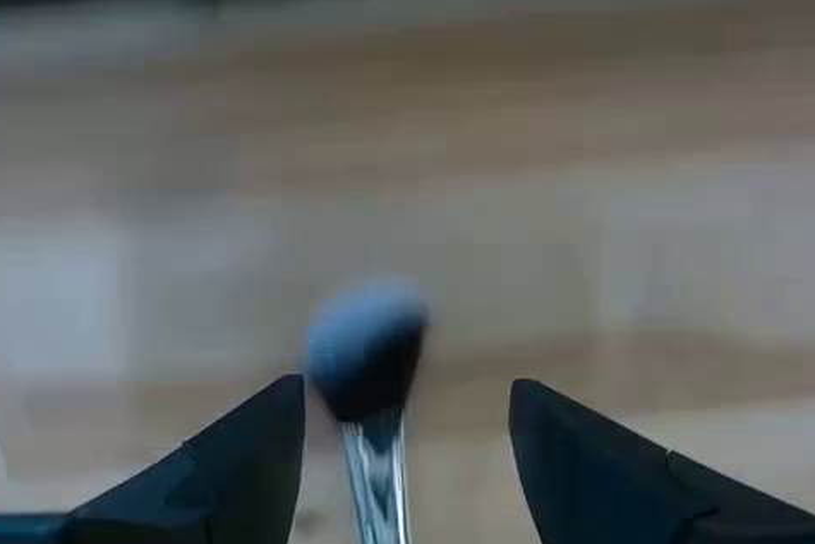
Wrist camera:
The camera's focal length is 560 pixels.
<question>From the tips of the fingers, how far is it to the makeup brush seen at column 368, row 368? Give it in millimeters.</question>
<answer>It's 15 millimetres.</answer>
